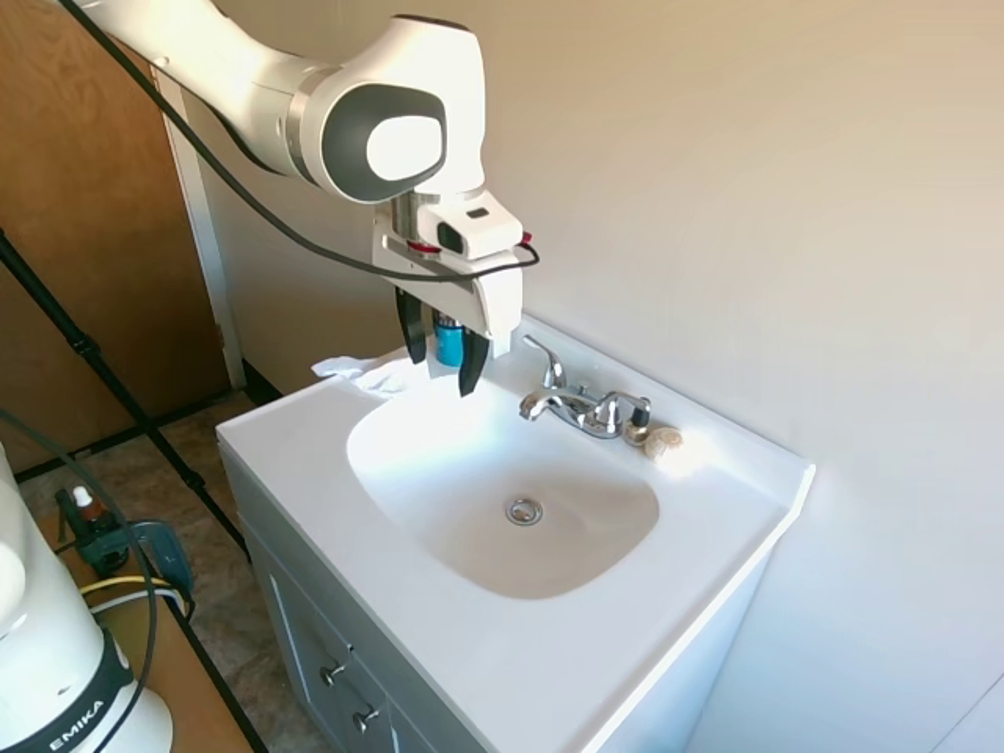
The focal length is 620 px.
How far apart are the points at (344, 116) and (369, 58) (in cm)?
6.2
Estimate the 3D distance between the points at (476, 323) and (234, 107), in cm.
26.3
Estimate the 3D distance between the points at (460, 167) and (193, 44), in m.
0.212
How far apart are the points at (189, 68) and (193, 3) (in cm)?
4.1
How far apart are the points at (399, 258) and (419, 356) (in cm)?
12.4
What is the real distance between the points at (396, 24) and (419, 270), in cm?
21.7
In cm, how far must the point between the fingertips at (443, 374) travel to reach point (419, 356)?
4.0
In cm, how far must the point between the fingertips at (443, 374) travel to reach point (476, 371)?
6.1
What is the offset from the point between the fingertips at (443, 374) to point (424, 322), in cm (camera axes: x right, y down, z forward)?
-2.1, -5.8, 0.1
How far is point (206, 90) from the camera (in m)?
0.464
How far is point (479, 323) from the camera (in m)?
0.574
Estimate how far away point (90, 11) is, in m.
0.349
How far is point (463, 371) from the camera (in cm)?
63.7
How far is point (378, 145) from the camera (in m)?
0.446
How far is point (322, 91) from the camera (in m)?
0.442
